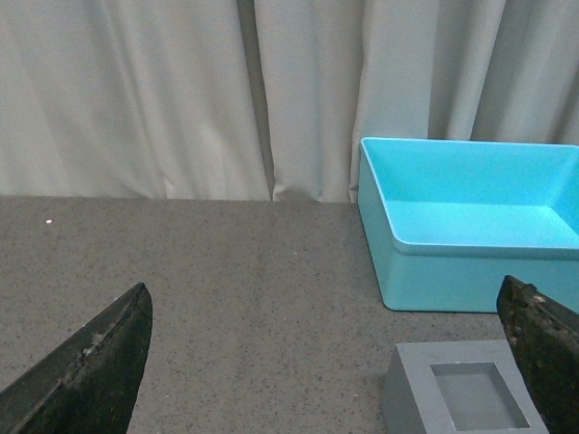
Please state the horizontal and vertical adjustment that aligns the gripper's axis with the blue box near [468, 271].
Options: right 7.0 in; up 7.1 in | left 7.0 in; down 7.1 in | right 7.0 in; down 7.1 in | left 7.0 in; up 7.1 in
right 7.0 in; down 7.1 in
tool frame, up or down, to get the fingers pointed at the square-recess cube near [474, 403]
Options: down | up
down
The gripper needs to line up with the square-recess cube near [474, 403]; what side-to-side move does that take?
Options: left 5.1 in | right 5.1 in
right 5.1 in
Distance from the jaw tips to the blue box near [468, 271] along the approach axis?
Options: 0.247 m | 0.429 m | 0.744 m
0.247 m
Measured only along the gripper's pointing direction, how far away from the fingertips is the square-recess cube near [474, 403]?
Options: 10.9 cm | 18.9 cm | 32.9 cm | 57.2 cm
10.9 cm
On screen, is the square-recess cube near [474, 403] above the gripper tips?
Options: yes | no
no
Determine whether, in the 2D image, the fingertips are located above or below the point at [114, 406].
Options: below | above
above
